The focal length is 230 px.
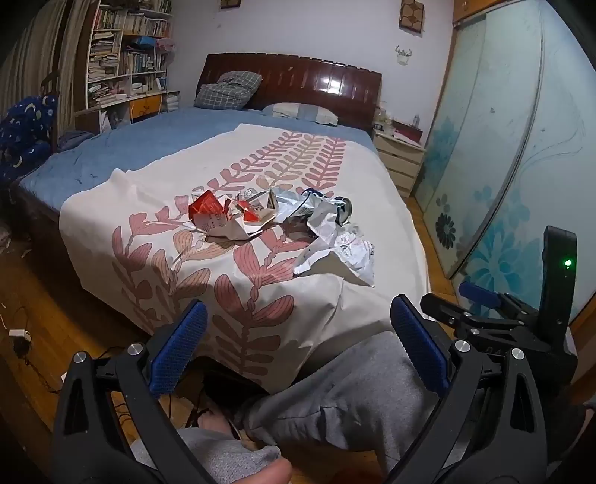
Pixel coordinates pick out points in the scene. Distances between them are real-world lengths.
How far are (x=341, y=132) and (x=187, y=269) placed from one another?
153.5cm

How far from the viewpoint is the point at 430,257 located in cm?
133.1

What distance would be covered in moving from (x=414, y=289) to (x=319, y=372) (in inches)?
8.24

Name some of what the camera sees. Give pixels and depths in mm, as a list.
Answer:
- torn red-and-white paper carton (212, 216): 348 mm

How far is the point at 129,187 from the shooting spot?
448mm

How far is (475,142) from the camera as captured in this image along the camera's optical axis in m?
1.05

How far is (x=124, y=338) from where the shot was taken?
611mm

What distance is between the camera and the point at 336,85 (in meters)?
1.78

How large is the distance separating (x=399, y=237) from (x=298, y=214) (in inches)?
10.18

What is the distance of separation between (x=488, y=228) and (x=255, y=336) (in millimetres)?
1238

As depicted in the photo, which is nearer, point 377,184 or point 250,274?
point 250,274

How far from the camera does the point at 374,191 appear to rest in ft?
2.20

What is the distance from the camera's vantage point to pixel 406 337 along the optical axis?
0.10m

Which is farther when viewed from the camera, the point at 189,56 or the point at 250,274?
the point at 189,56

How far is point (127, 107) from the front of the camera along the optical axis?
1428 millimetres

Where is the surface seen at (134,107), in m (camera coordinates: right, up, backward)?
(-1.564, 1.251, -1.489)

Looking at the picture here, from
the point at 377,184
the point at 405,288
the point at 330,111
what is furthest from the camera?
the point at 330,111

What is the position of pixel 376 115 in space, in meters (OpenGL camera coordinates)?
(0.734, 1.170, -1.853)
